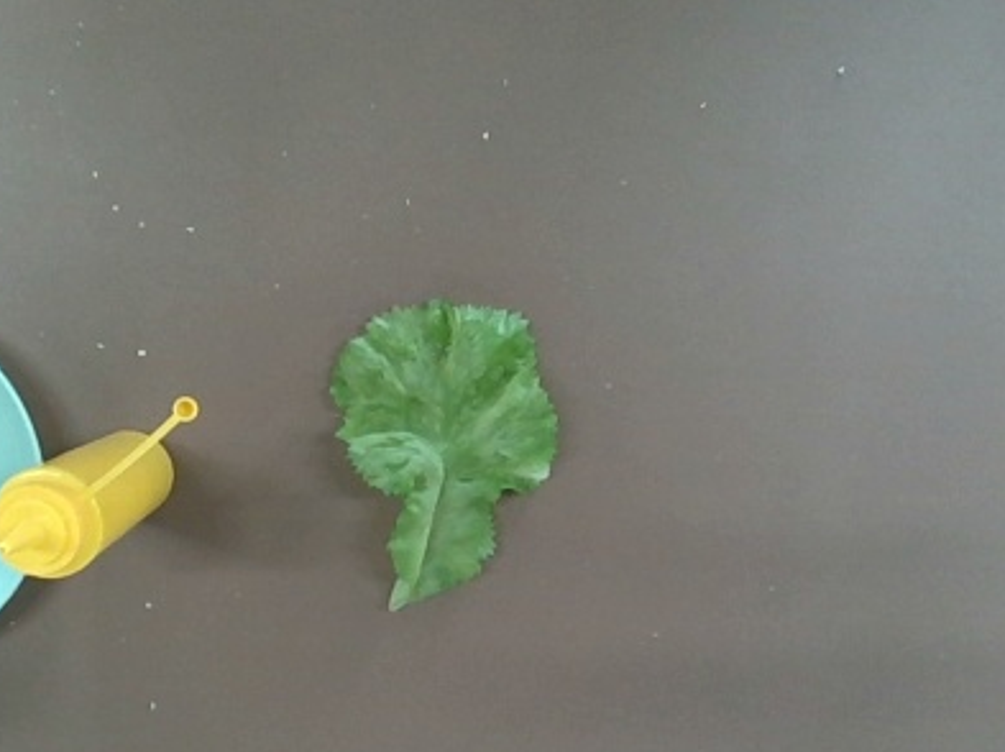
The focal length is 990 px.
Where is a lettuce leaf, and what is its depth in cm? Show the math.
Position in the image: (448, 430)
Edge pixels: (412, 307), (487, 559)
Apparent span = sqrt((487 - 412)**2 + (559 - 307)**2) = 263 px
Physical span ~ 14.3 cm
Distance = focal length * physical span / apparent span = 990 * 14.3 / 263 = 53.8 cm
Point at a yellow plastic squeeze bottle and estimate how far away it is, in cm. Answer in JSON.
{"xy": [60, 512], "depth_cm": 39.7}
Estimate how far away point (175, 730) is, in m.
0.577
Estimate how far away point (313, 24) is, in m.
0.508
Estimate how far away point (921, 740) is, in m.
0.573
